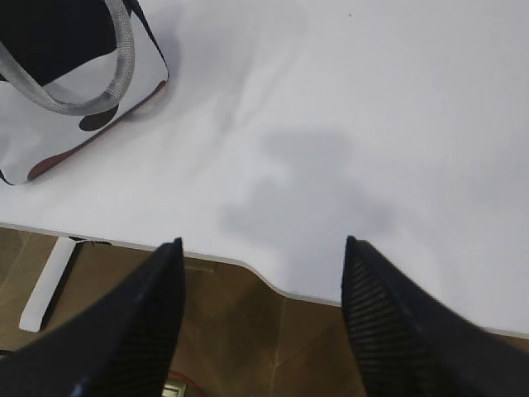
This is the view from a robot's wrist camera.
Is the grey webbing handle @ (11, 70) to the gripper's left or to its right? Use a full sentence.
Relative to the end effector, the grey webbing handle @ (11, 70) falls on the left.
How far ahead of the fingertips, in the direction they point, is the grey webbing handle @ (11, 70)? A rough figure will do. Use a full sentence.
Along the gripper's pointing direction, the grey webbing handle @ (11, 70) lies ahead of the fingertips by 25 cm.
